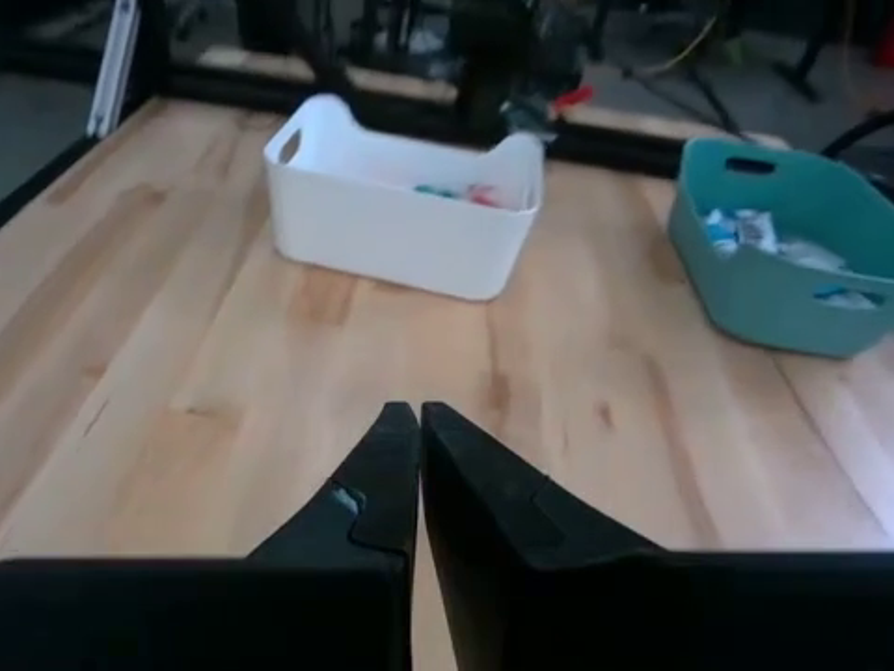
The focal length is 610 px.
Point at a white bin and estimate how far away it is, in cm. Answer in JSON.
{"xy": [358, 224], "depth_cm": 42.4}
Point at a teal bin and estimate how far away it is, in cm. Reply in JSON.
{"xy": [762, 295], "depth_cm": 41.5}
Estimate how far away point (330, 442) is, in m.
0.340
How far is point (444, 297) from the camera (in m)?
0.452
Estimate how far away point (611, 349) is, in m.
0.427
